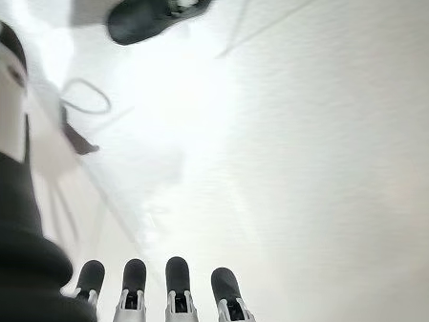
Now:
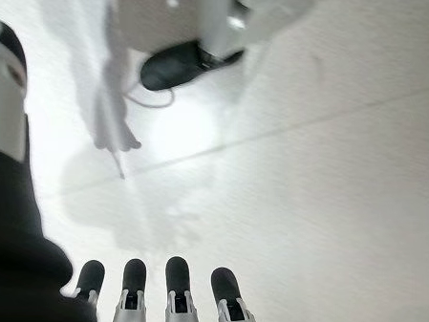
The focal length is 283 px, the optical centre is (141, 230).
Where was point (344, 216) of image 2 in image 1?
[416, 70]
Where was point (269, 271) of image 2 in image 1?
[348, 153]
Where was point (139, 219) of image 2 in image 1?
[203, 127]
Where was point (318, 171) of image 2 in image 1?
[385, 24]
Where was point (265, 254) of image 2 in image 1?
[341, 134]
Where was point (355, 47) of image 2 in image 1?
out of view
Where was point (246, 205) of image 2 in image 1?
[316, 82]
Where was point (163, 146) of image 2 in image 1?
[218, 32]
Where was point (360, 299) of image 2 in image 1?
out of view
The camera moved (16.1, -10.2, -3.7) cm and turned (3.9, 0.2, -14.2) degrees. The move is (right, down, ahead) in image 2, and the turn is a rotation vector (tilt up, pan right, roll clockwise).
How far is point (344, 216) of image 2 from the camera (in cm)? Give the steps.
In image 1: (416, 70)
Lens distortion: too large to triangulate
Depth by eye ≈ 58.0 cm
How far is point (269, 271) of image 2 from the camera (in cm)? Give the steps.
In image 1: (348, 153)
Lens distortion: small
Corrected for the turn = (348, 153) rotated by (-3.9, -0.2, 14.2) degrees = (355, 225)
Parallax in x = 355 - 269 = 86 px
Pixels from centre = 355 - 141 = 214 px
Depth = (focal length * move right - pixels from centre * move ahead) / parallax = (283 * 16.1 - 214 * (-3.7)) / 86 = (4556.3 - (-791.8)) / 86 = 5348.1 / 86 = 62.2 cm
